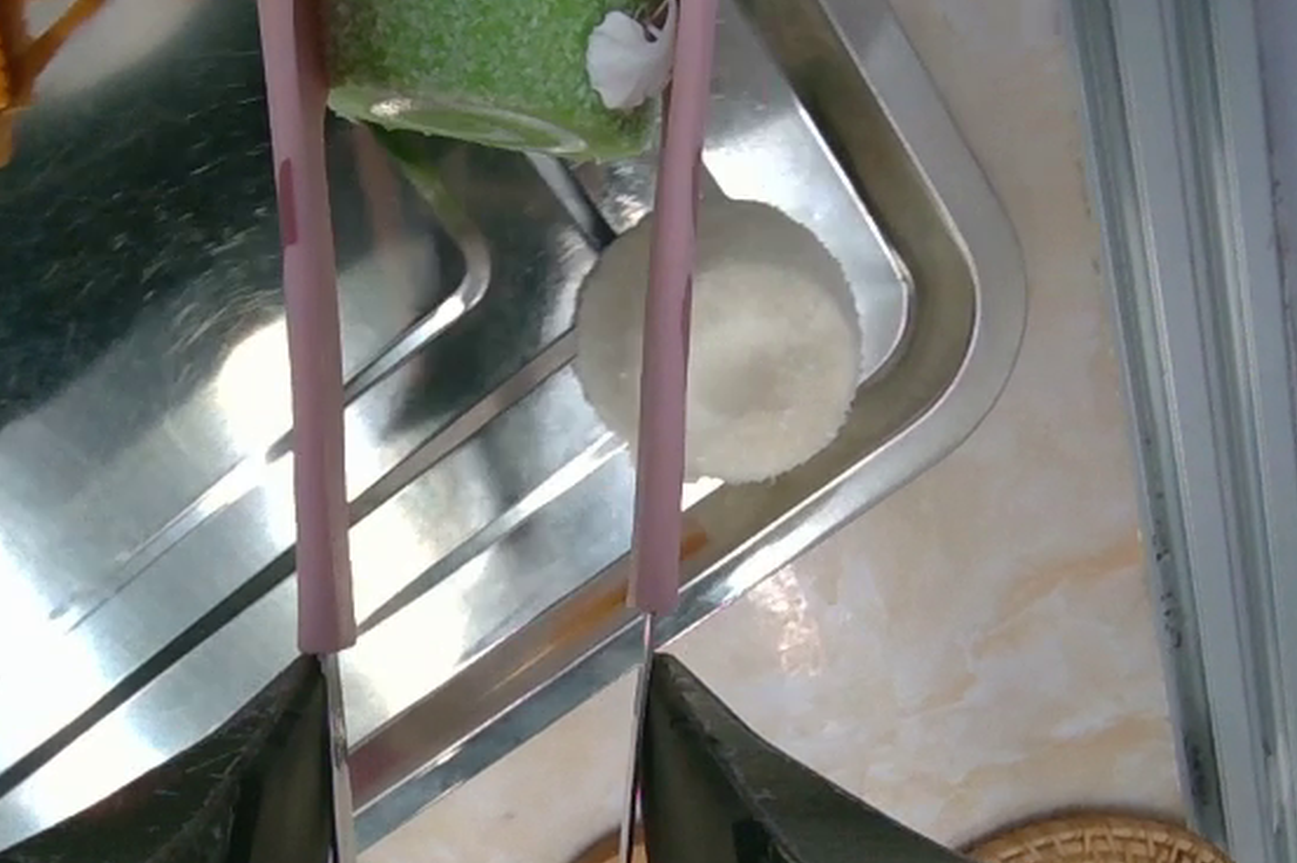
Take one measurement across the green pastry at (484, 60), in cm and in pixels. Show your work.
Real span ≈ 5.0 cm
Opposite edges: (327, 60), (669, 60)
Span in pixels = 669 - 327 = 342 px
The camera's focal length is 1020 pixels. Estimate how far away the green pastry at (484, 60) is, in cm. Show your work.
Distance from the camera = focal length · real span / span in pixels = 1020 · 5.0 / 342 = 14.9 cm
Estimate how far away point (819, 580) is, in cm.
23.6
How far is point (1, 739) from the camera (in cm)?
24.5
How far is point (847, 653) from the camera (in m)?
0.243
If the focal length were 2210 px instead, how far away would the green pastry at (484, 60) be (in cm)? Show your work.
Distance from the camera = focal length · real span / span in pixels = 2210 · 5.0 / 342 = 32.3 cm
